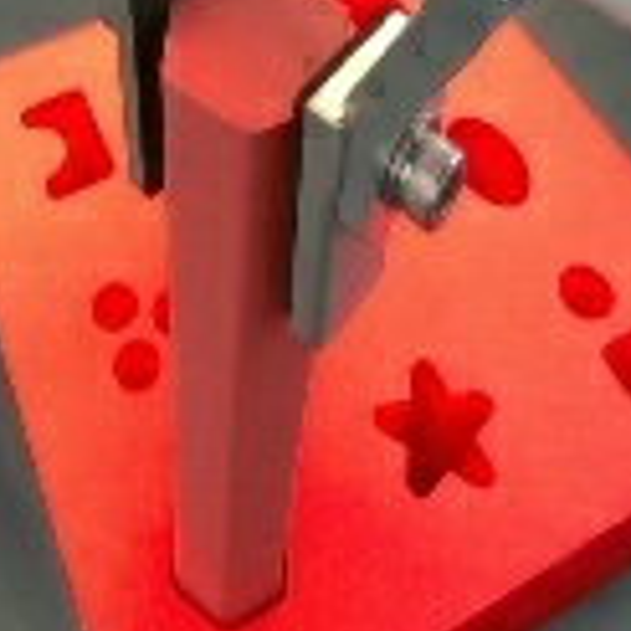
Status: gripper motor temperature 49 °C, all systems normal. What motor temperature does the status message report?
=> 49 °C
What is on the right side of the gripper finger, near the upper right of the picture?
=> It is a silver metal bolt.
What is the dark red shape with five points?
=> It is a star-shaped hole in the board.
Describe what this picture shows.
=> A gripper holds a long red peg with flat sides upright at a red board that has openings of various shapes.
In this picture, how far from the camera is the rod near (248, 351)? Answer in a sentence.
=> The estimated depth of the rod near (248, 351) from the camera is 14.8 cm.
How much distance separates the camera from the point at (176, 243)? Answer in a sentence.
=> The photo places the point at (176, 243) at a depth of 14.1 cm.
